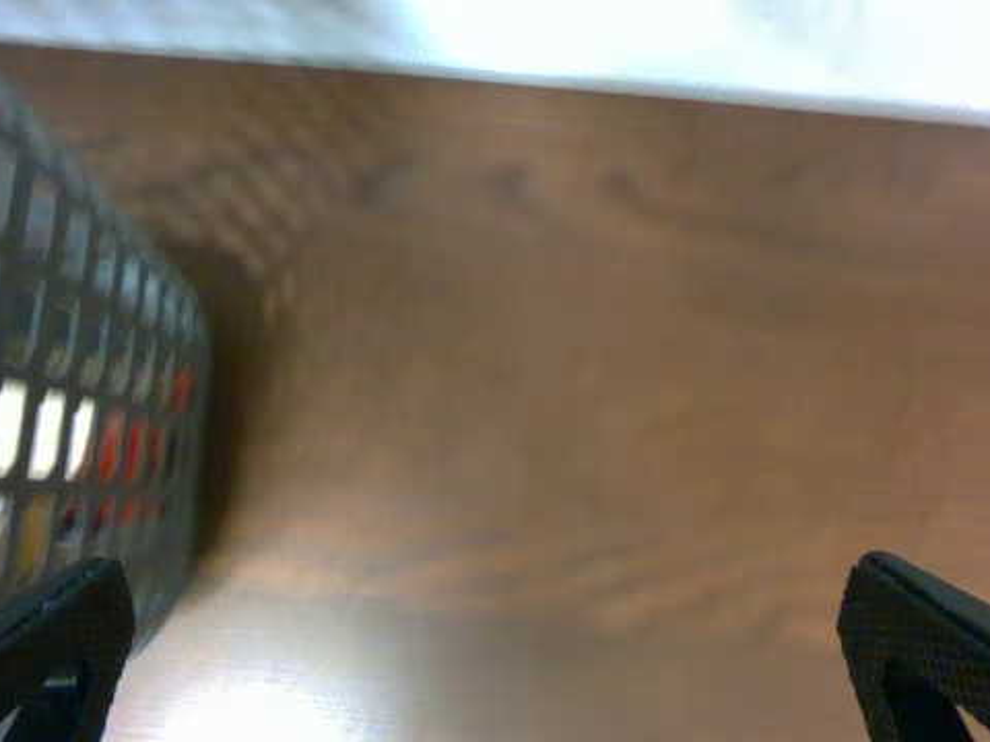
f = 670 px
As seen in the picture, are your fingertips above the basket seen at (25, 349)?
No.
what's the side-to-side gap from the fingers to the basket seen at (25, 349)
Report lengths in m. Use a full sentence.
With respect to the gripper tips, the lateral displacement of the basket seen at (25, 349) is 0.153 meters to the left.
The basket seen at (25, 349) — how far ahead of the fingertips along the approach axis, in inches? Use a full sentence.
Projected onto the approach axis, the distance from the fingertips to the basket seen at (25, 349) comes to 5.0 inches.
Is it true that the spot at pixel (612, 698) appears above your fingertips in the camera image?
No.
